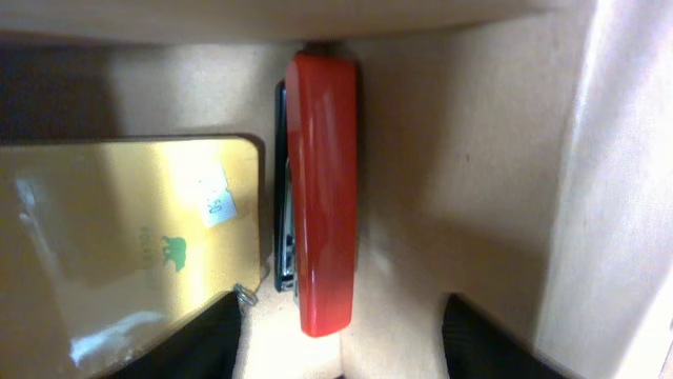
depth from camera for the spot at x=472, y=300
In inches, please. 3.6 inches or so.
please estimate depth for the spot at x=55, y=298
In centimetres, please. I'd estimate 10.5 centimetres.
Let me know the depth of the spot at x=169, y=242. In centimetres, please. The spot at x=169, y=242 sits about 12.0 centimetres away.
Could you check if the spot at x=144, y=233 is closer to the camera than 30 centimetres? yes
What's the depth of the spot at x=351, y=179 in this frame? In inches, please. It's about 4.6 inches away.
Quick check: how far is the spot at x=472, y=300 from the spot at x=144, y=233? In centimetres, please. It comes to 10.5 centimetres.
